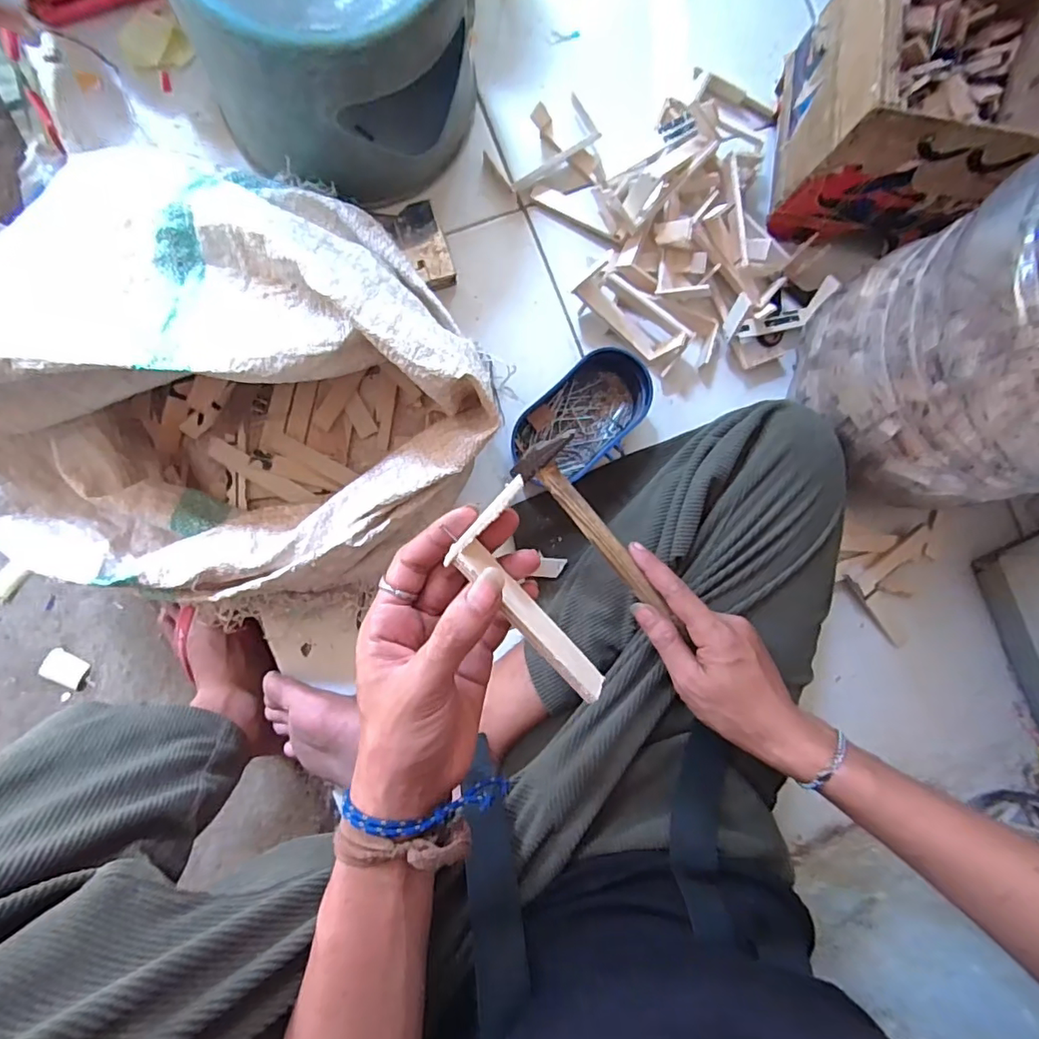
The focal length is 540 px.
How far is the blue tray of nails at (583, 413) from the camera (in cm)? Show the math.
Opposite edges: (514, 461), (632, 355)
Real span ~ 15.9 cm
Span in pixels = sqrt((632 - 514)**2 + (461 - 355)**2) = 159 px
Distance from the camera = focal length * real span / span in pixels = 540 * 15.9 / 159 = 54.0 cm
